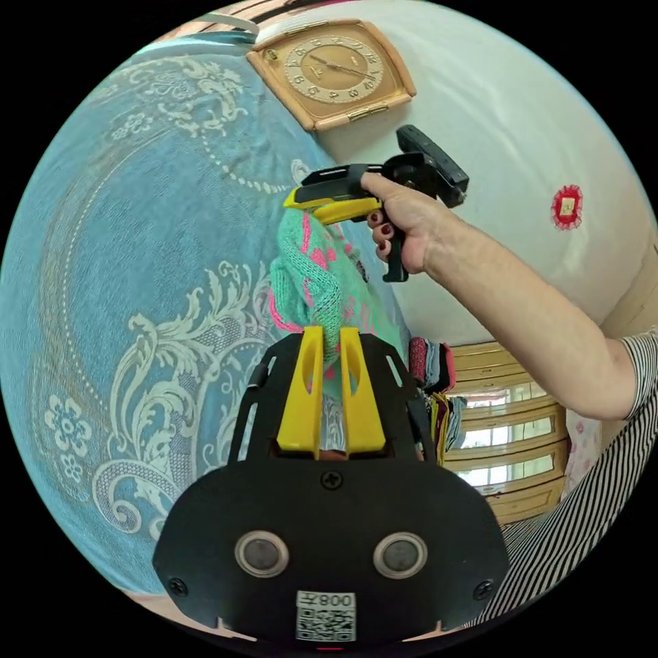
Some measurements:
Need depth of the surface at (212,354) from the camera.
About 0.16 meters
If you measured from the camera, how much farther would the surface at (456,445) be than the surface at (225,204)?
About 1.33 meters
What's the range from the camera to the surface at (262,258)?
About 0.24 meters
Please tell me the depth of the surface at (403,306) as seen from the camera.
About 1.36 meters
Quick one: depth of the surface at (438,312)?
About 1.39 meters
